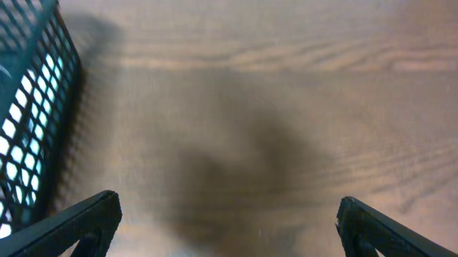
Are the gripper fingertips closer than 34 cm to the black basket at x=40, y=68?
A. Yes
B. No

A.

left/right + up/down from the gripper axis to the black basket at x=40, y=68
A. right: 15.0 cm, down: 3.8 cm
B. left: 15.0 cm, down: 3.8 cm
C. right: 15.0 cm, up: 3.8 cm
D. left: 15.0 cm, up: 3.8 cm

D.

